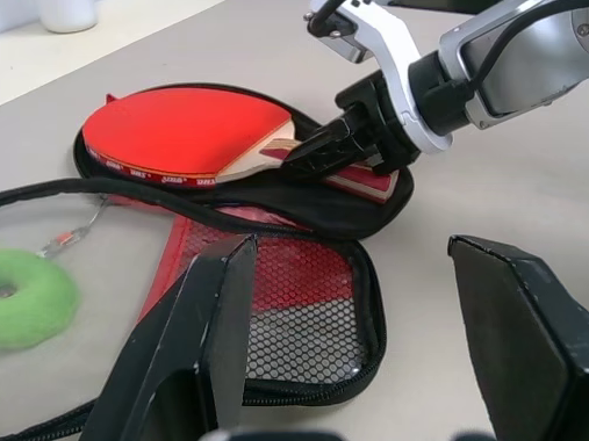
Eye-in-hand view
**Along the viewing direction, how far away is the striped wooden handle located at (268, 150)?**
Its depth is about 33.9 centimeters.

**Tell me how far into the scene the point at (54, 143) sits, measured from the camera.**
Roughly 39.4 centimeters from the viewpoint.

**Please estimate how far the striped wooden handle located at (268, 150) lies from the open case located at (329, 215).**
It comes to 7.9 centimeters.

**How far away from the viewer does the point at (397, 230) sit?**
Roughly 29.2 centimeters.

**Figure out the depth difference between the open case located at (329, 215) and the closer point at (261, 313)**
Around 5.1 centimeters, I think.

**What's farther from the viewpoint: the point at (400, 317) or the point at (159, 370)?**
I'd go with the point at (400, 317).

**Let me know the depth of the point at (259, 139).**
35.3 centimeters or so.

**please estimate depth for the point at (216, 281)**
It's about 7.4 centimeters away.

